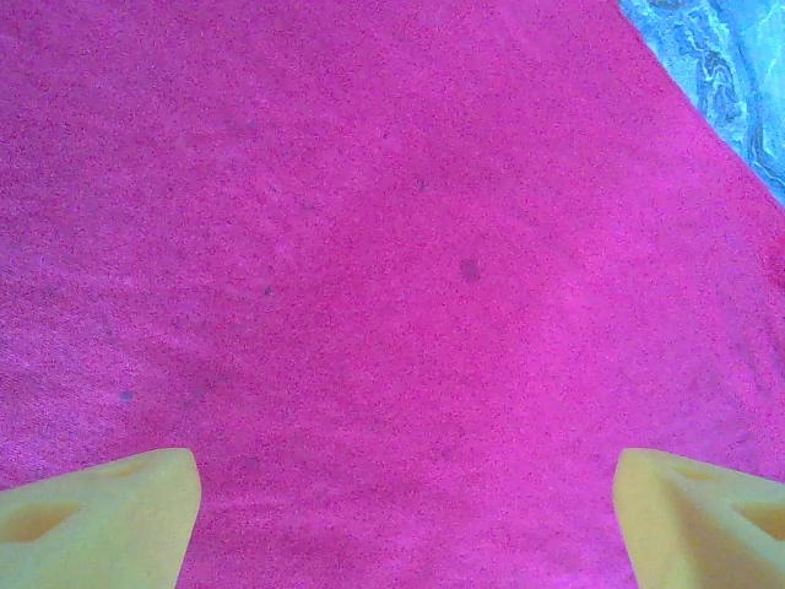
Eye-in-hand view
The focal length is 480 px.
I'd like the distance from the camera to the red cloth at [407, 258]. Reply in plain English.
Answer:
As far as I can tell, the red cloth is 7.8 inches from the camera.
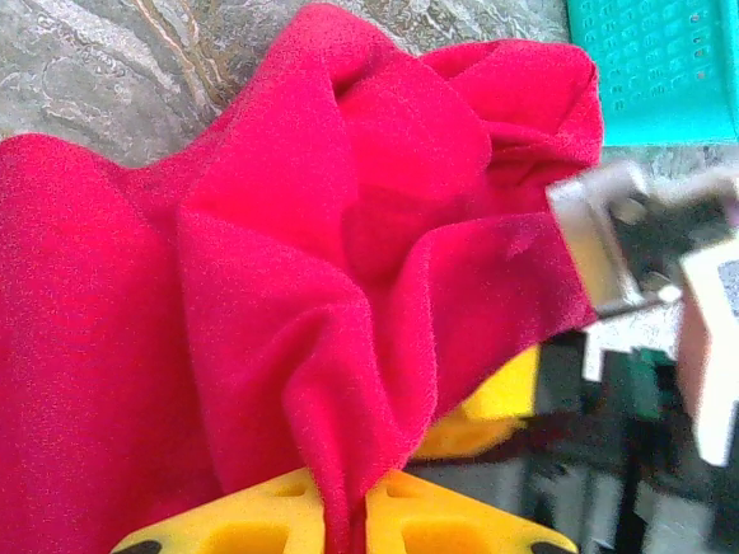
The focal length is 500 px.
I'd like the distance from the camera to the teal basket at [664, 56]. Reply in plain English.
Answer:
As far as I can tell, the teal basket is 12.0 inches from the camera.
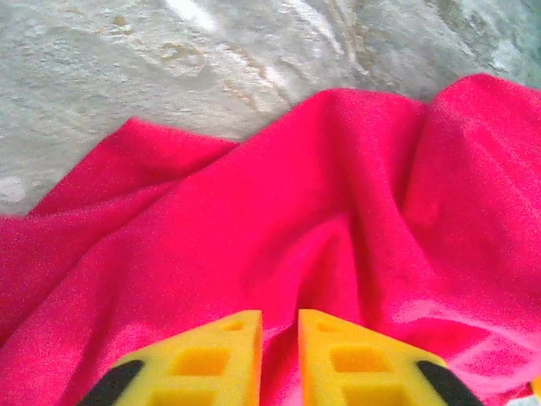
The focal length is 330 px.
I'd like the distance from the camera to the red cloth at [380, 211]. Reply in plain English.
Answer:
As far as I can tell, the red cloth is 6.1 inches from the camera.
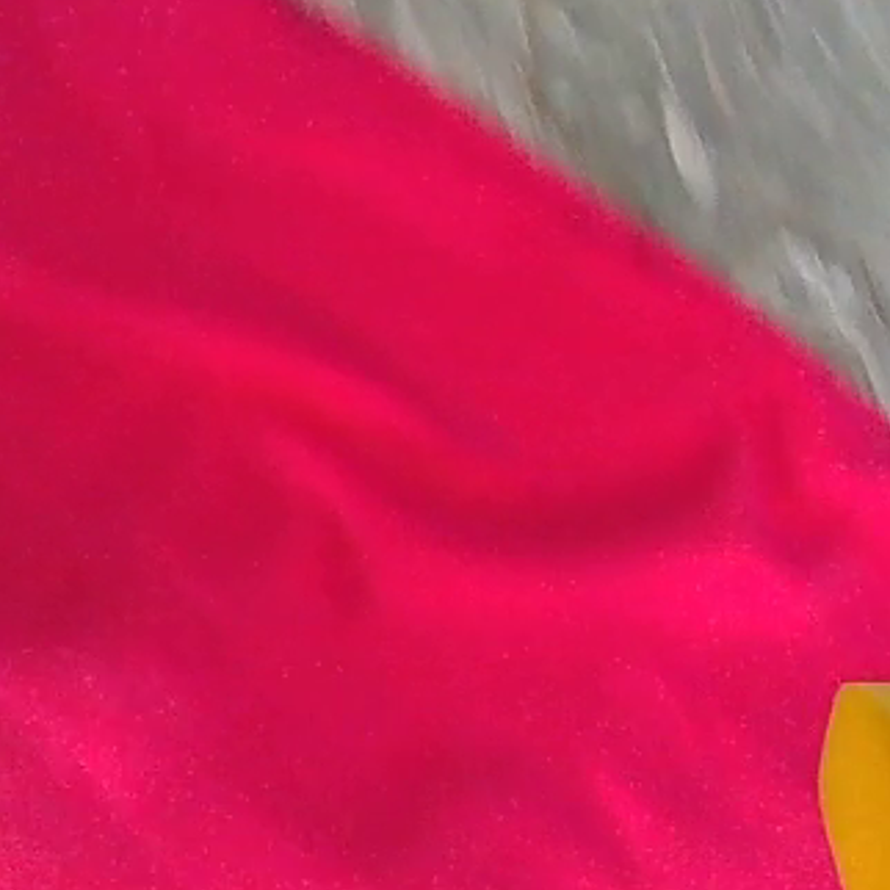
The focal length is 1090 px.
I'd like the distance from the camera to the red cloth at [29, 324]. Reply in plain English.
Answer:
As far as I can tell, the red cloth is 7.7 inches from the camera.
